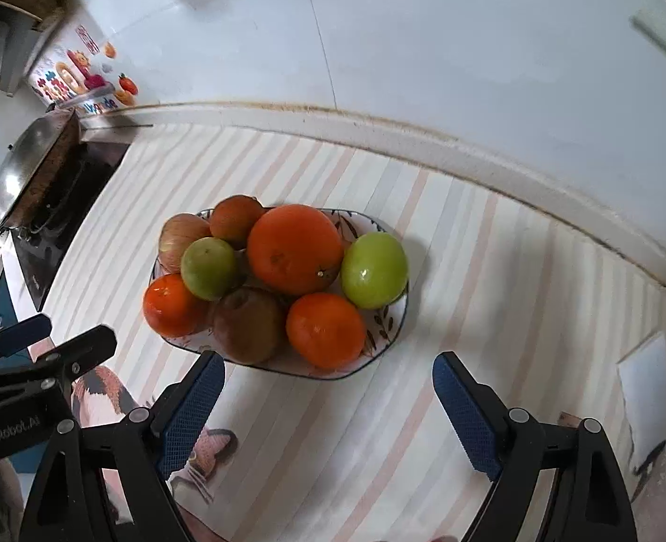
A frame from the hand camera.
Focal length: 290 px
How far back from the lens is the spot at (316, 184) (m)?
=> 0.334
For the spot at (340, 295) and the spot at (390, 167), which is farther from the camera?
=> spot at (390, 167)
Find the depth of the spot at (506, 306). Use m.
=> 0.246
